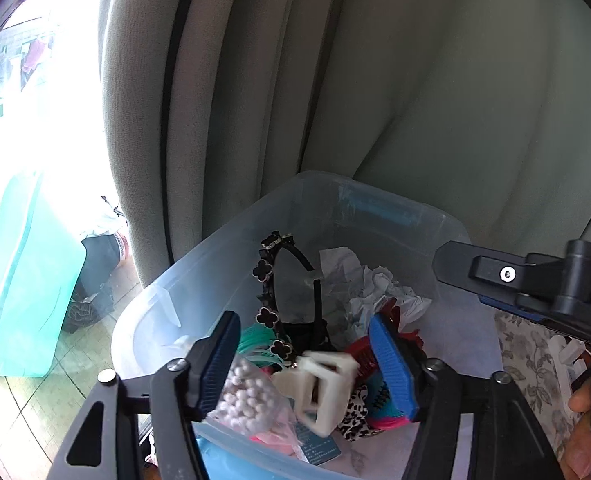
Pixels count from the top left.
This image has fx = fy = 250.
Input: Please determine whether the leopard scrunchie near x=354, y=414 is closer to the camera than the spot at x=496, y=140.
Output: yes
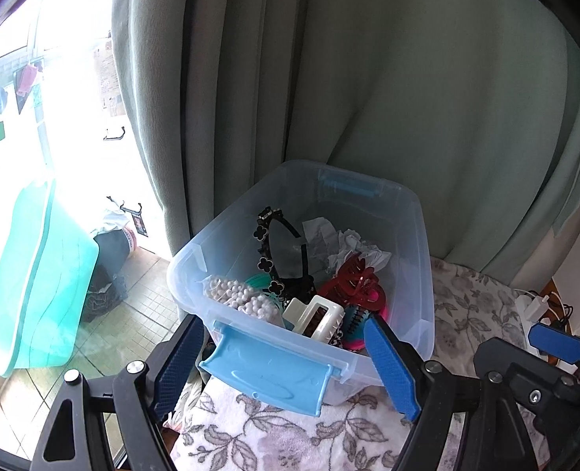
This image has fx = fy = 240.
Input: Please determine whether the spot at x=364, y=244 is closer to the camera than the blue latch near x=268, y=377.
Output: no
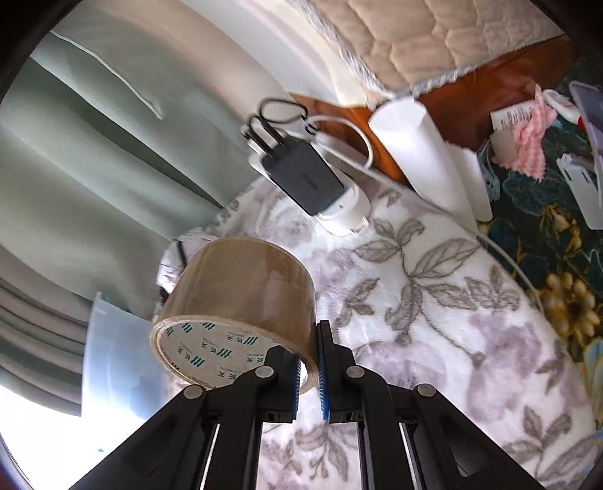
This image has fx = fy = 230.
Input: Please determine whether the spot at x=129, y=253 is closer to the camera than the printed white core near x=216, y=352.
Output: no
